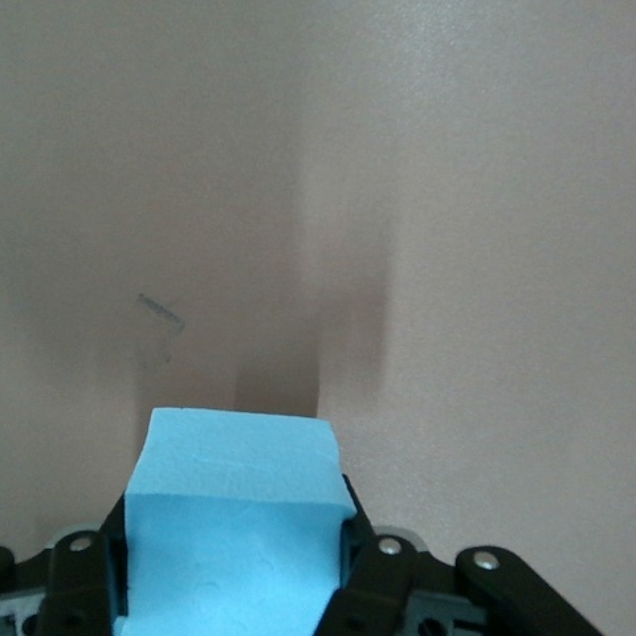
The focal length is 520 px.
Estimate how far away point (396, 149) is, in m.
0.175
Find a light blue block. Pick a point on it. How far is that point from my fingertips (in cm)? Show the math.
Where the fingertips would meet: at (242, 517), depth ≈ 16.4 cm
Light blue block: at (239, 504), depth ≈ 12.2 cm
Forward = object depth - fingertip depth = 12.2 - 16.4 = -4.2 cm
Right of the fingertips ≈ 0.2 cm
Down from the fingertips ≈ -1.9 cm
Distance = sqrt(forward^2 + right^2 + down^2) = sqrt((-4.2)^2 + 0.2^2 + (-1.9)^2) = 4.6 cm
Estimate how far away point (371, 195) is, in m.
0.178
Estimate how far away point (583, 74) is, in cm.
16.8
